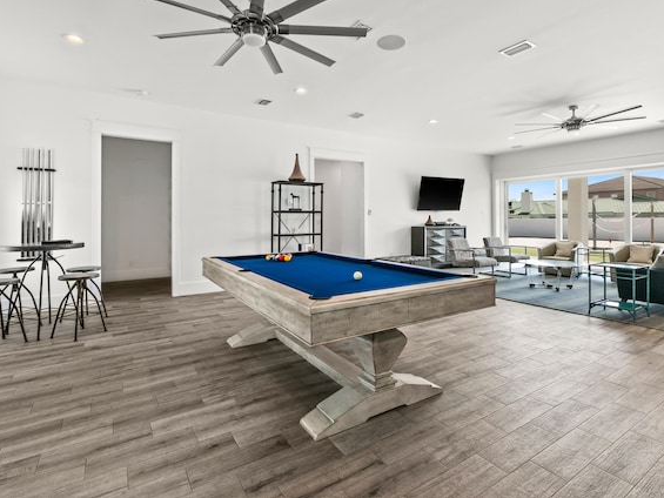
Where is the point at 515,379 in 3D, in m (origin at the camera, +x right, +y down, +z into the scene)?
(1.34, 0.96, 2.61)

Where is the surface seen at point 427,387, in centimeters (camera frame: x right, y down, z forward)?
(63, 91, 235)

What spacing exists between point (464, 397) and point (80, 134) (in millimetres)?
5644

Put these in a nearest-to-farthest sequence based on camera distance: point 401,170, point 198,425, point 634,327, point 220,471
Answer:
point 220,471
point 198,425
point 634,327
point 401,170

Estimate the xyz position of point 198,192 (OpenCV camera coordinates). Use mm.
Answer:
(-2138, -911, 5735)

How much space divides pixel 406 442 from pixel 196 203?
4.94 metres

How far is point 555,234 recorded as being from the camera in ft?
28.6

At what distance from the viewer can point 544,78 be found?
433 centimetres

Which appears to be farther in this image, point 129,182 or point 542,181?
point 542,181

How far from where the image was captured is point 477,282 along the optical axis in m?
2.12

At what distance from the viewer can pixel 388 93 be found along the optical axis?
16.1 ft

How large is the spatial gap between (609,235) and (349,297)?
8633 millimetres

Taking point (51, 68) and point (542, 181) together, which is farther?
point (542, 181)

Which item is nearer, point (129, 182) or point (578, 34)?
point (578, 34)

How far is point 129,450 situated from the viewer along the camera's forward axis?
1.83m

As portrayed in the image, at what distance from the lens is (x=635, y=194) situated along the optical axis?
288 inches

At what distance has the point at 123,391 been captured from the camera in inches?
97.6

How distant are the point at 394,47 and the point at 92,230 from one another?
180 inches

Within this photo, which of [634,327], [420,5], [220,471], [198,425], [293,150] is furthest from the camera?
[293,150]

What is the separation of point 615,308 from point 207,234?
231 inches

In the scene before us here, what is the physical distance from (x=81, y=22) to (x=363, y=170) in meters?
5.29

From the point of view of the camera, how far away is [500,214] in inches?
384

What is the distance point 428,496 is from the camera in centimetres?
150
